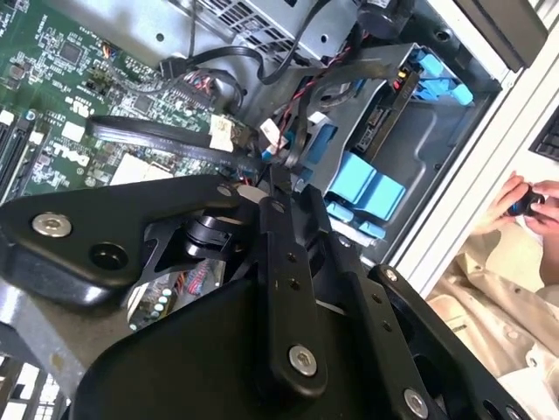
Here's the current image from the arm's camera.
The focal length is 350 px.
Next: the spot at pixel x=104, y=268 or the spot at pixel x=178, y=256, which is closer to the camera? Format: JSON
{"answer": "spot at pixel x=104, y=268"}
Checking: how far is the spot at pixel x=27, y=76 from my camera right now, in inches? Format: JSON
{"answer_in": 9.7}
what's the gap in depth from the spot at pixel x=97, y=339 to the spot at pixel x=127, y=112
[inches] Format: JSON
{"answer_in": 8.5}
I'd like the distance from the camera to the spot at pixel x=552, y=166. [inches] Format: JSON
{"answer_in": 27.2}
